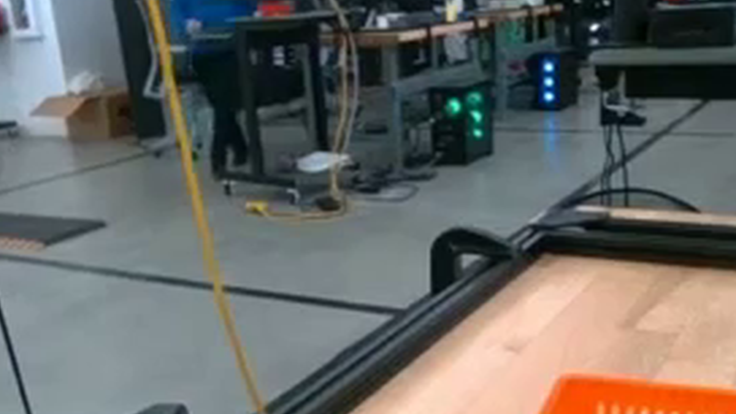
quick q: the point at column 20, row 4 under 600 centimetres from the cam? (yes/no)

yes

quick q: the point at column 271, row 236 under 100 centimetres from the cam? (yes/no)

no

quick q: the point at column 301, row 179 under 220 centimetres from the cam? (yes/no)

no

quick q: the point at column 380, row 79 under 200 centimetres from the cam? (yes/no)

no

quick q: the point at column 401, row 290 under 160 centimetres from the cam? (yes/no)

no

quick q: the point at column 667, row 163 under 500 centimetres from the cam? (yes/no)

yes

